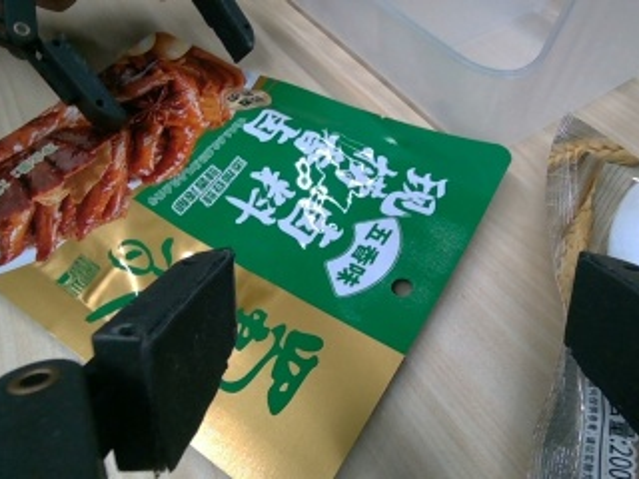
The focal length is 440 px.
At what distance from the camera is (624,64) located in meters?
0.206

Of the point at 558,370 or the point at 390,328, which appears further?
the point at 390,328

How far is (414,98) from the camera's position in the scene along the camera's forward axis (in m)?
0.218

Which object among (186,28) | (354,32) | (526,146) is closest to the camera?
(526,146)

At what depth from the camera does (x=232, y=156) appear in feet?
0.659

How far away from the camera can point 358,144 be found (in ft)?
0.660

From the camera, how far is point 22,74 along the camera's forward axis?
0.281 metres

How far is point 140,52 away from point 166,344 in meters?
0.244

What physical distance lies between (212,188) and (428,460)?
135 mm

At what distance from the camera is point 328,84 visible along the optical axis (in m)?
0.247

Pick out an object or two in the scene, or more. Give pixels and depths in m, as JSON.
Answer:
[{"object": "snack packet", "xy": [306, 218], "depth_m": 0.180}]

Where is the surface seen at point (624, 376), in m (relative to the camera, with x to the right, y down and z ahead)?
(0.056, 0.025, 0.074)

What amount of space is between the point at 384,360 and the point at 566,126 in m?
0.122

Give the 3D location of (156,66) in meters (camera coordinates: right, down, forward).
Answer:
(-0.090, -0.097, 0.251)

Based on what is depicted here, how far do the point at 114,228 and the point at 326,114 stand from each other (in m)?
0.108

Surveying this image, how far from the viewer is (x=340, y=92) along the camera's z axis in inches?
9.52

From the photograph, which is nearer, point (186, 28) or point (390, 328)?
point (390, 328)

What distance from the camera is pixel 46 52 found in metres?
0.192
